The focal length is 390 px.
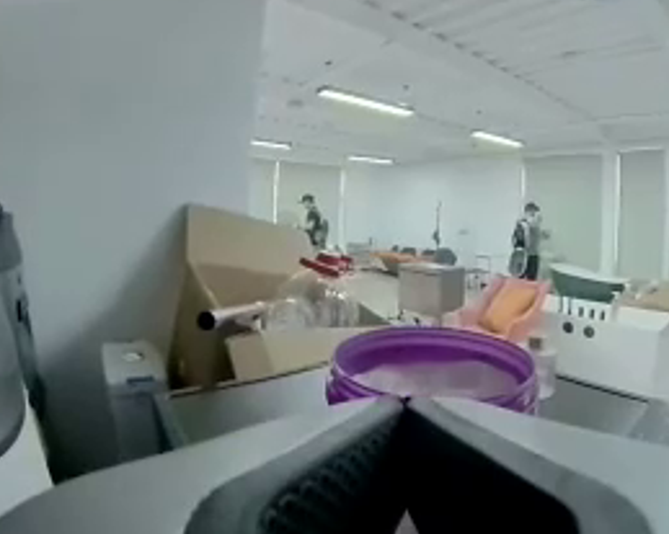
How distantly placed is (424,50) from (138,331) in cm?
278.8

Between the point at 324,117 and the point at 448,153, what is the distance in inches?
67.03

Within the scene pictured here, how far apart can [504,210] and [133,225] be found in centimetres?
430.7

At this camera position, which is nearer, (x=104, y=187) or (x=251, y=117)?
(x=104, y=187)

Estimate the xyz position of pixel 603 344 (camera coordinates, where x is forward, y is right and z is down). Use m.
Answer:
(2.869, 2.254, 0.736)

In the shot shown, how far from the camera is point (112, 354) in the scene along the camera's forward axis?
1.128 m

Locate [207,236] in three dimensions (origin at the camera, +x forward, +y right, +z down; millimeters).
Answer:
(1411, -459, -106)

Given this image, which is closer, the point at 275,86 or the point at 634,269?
the point at 275,86

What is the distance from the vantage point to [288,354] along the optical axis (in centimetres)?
87.3

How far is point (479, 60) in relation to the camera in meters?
3.080

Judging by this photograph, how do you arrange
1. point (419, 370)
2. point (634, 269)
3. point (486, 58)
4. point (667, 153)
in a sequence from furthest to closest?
point (634, 269) → point (667, 153) → point (486, 58) → point (419, 370)

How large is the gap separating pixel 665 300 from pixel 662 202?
54.00 inches

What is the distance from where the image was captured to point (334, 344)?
3.146 feet

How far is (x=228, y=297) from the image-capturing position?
1.354 meters

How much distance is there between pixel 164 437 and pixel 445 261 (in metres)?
4.663

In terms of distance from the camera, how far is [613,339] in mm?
2797

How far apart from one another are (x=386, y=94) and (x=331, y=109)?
2.089ft

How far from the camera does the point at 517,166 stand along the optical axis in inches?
174.94

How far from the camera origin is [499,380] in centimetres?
31.8

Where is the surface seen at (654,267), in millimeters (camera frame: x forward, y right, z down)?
(4067, 4111, 128)

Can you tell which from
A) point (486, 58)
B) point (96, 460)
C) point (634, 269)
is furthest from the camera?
point (634, 269)

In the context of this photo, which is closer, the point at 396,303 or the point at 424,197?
the point at 424,197

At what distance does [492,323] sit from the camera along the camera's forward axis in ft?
10.872
